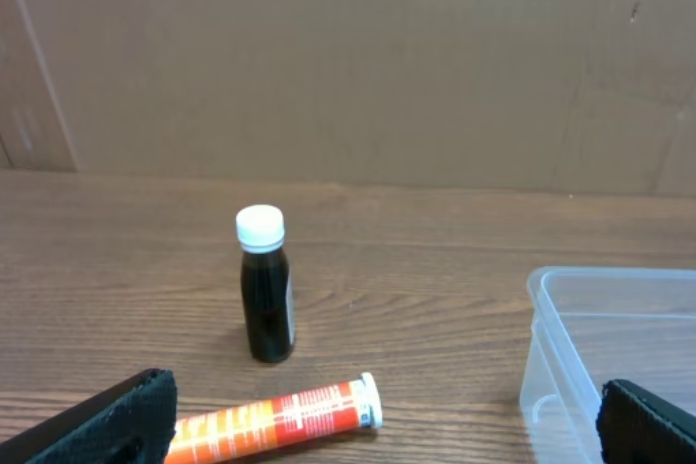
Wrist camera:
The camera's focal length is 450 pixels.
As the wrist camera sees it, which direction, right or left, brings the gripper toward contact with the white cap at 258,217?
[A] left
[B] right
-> A
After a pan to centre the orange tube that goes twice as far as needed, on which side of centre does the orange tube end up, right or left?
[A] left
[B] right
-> B
